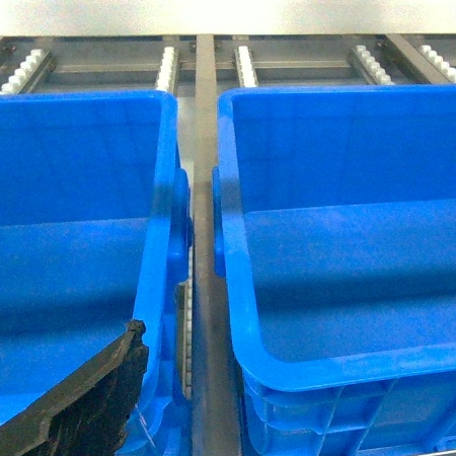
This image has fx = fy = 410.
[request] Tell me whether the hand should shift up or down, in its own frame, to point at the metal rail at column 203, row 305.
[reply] Down
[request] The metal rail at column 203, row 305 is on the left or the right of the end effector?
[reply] Left
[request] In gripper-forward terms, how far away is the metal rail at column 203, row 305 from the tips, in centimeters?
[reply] 24.7cm
